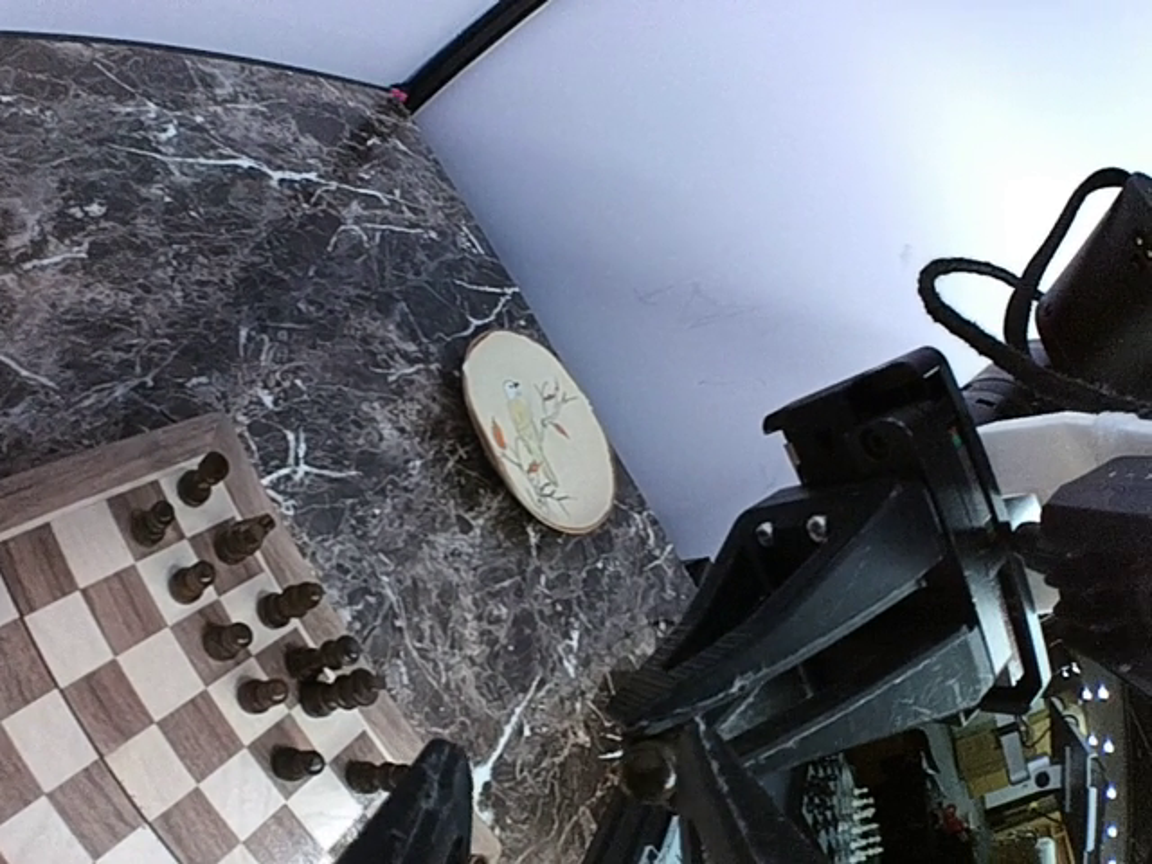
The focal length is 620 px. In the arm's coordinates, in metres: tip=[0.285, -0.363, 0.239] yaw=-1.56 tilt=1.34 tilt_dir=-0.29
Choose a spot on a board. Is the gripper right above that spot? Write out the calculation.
Board: pixel (134, 760)
Going straight down, the gripper lands at: (178, 798)
Gap right in the picture ≈ -0.022 m
Gap up in the picture ≈ 0.008 m
Picture right, in the arm's axes = (cos(yaw), sin(yaw)) = (cos(-1.56), sin(-1.56)) = (0.011, -1.000)
Picture up, in the arm's axes = (-sin(yaw), cos(yaw)) = (1.000, 0.011)
Move = gap right × picture right + gap up × picture up = -0.022 × (0.011, -1.000) + 0.008 × (1.000, 0.011) = (0.008, 0.022) m
Goal = tip + move = (0.285, -0.363) + (0.008, 0.022) = (0.293, -0.341) m
Length of the move = √(0.008² + 0.022²) = 0.023 m
Lined up (within 0.02 m)? 0.023 ≥ 0.02, so no
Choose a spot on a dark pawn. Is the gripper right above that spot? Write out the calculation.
Dark pawn: pixel (193, 486)
Going straight down, the gripper lands at: (178, 798)
Gap right in the picture ≈ -0.041 m, ignoring height (the point only appears right of the landing spot because of the viewpoint)
Gap up in the picture ≈ 0.128 m
Picture right, in the arm's axes = (cos(yaw), sin(yaw)) = (cos(-1.56), sin(-1.56)) = (0.011, -1.000)
Picture up, in the arm's axes = (-sin(yaw), cos(yaw)) = (1.000, 0.011)
Move = gap right × picture right + gap up × picture up = -0.041 × (0.011, -1.000) + 0.128 × (1.000, 0.011) = (0.128, 0.042) m
Goal = tip + move = (0.285, -0.363) + (0.128, 0.042) = (0.413, -0.321) m
Length of the move = √(0.128² + 0.042²) = 0.135 m
Lined up (within 0.02 m)? 0.135 ≥ 0.02, so no
